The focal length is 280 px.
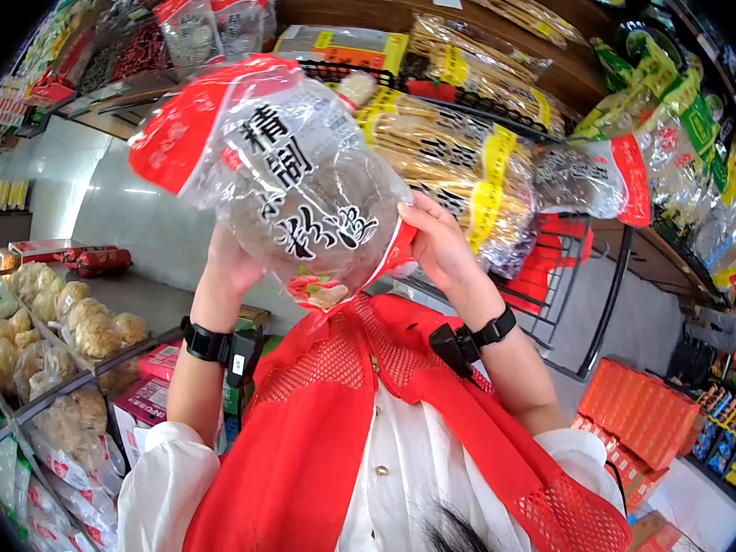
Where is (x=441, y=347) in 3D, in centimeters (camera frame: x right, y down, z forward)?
(8.2, 7.9, 30.2)

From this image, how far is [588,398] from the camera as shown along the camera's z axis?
1.40 m

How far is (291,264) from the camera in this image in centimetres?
27.6

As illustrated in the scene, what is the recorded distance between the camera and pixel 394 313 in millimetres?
498

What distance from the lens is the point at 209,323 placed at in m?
0.28

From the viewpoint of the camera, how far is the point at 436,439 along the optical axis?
191mm

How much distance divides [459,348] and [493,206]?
0.26m

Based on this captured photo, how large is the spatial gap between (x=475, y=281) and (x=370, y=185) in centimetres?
14.8

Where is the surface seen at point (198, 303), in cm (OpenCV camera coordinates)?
(-18.7, 2.7, 27.3)

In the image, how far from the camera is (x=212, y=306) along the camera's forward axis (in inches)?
10.85

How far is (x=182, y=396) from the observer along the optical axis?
261mm

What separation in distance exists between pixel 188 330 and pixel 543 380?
1.390 ft

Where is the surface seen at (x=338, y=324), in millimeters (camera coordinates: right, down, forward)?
(-43, 68, 397)

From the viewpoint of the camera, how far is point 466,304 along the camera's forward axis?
30.3 centimetres

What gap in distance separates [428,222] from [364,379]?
17.9 cm

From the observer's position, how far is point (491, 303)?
295 mm

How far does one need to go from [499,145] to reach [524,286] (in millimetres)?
311
